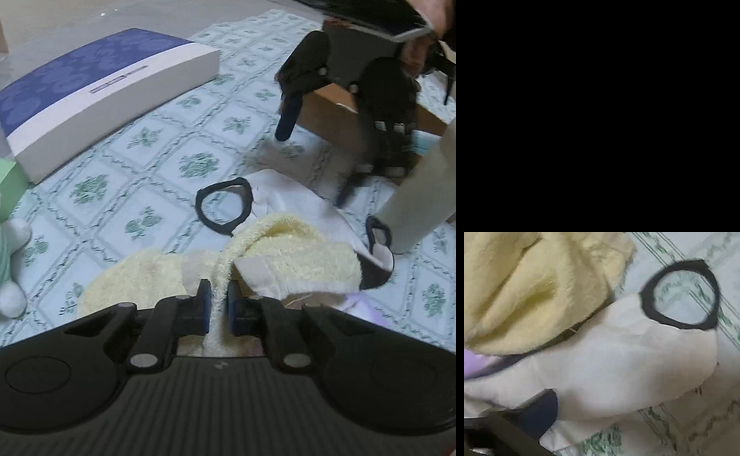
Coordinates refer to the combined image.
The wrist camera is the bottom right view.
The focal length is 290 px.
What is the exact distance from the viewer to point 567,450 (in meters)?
0.212

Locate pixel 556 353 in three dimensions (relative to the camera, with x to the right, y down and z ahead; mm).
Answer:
(-31, 7, 195)

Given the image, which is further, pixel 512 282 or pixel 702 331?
pixel 702 331

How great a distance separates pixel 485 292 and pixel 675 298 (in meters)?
0.129

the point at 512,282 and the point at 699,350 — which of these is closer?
the point at 512,282

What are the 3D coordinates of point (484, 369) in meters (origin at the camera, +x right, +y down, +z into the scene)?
(-0.083, 0.018, 0.193)

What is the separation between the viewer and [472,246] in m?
0.153

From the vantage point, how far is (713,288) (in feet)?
0.640

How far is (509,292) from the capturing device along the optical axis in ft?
0.543

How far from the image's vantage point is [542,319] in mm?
176

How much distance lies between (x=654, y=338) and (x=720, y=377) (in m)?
0.052

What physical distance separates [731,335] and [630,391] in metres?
0.078

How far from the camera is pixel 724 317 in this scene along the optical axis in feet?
0.621

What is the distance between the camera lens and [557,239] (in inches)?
6.78

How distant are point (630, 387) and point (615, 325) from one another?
4.4cm

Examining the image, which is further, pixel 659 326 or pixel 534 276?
pixel 659 326

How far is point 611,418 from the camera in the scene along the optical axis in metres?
0.203
